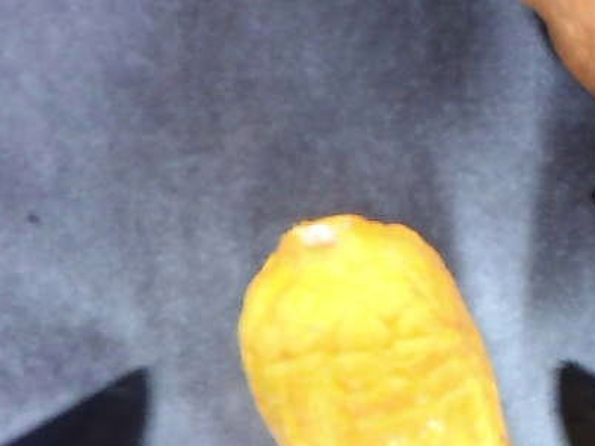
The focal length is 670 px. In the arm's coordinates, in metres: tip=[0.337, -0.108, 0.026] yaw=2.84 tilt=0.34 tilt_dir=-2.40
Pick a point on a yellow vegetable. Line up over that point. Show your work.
Yellow vegetable: at (388, 414)
Spot straight below the gripper: (354, 386)
Gap right in the picture: about 0.001 m
Gap up in the picture: about 0.003 m
Picture right, in the arm's axes = (cos(yaw), sin(yaw)) = (cos(2.84), sin(2.84)) = (-0.955, 0.297)
Picture up, in the arm's axes = (-sin(yaw), cos(yaw)) = (-0.297, -0.955)
Move = gap right * picture right + gap up * picture up = 0.001 * (-0.955, 0.297) + 0.003 * (-0.297, -0.955) = (-0.002, -0.003) m
Goal = tip + move = (0.337, -0.108) + (-0.002, -0.003) = (0.335, -0.111) m
Distance to move = sqrt((-0.002)^2 + (-0.003)^2) = 0.004 m
Lined up before the move (within 0.02 m)? 0.004 < 0.02, so yes
